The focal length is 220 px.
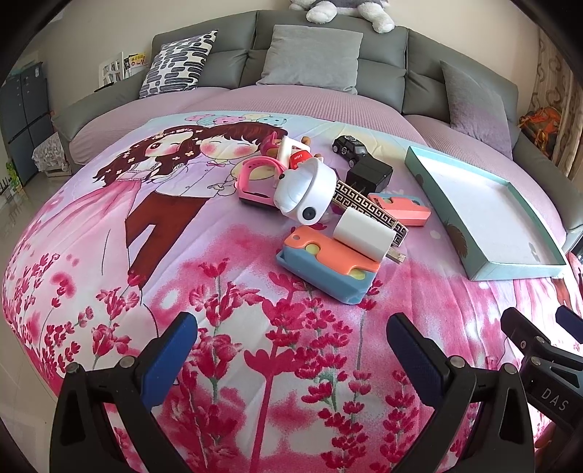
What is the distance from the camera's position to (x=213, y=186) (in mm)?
234

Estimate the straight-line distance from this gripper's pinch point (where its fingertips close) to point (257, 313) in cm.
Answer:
2.4

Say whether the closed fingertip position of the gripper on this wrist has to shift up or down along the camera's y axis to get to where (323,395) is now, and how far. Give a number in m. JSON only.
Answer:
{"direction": "down", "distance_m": 0.047}

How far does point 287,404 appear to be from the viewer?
0.102m

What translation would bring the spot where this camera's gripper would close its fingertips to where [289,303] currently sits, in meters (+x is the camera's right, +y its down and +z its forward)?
(0.000, 0.000, 0.016)

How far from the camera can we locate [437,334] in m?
0.130

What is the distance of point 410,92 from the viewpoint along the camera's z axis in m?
0.731

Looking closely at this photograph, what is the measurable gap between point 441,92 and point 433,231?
0.980m

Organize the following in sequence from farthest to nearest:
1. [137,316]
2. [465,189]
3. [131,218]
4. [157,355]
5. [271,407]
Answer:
[465,189], [131,218], [137,316], [271,407], [157,355]

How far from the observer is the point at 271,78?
0.690 meters

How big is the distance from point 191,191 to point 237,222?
78mm

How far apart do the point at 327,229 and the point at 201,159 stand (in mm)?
208

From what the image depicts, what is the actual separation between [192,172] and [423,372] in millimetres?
298

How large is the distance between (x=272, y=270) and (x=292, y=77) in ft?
2.828

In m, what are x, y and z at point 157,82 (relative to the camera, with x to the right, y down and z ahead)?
(-0.660, -0.836, 0.726)

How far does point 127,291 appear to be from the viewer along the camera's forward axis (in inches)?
5.48

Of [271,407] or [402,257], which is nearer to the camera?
[271,407]

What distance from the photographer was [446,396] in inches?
1.82

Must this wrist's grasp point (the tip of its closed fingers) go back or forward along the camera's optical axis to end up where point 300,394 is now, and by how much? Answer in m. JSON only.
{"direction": "back", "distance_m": 0.025}

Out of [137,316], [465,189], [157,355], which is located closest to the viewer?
[157,355]

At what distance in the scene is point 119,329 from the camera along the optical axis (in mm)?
118

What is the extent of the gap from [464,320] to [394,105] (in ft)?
3.365

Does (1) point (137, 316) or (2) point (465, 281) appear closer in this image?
(1) point (137, 316)

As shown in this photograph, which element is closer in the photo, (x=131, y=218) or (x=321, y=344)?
(x=321, y=344)

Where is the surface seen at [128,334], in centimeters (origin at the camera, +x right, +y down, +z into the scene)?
(-11.3, 5.8, 11.7)

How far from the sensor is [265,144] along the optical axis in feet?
0.824

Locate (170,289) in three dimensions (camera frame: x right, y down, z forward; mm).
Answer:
(-88, 29, 146)
